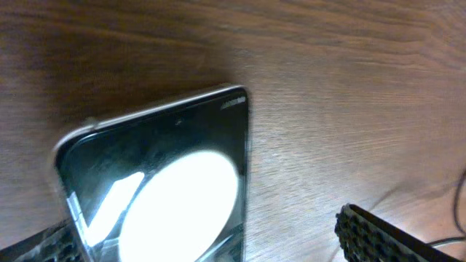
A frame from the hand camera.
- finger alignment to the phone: left 26 millimeters; up 28 millimeters
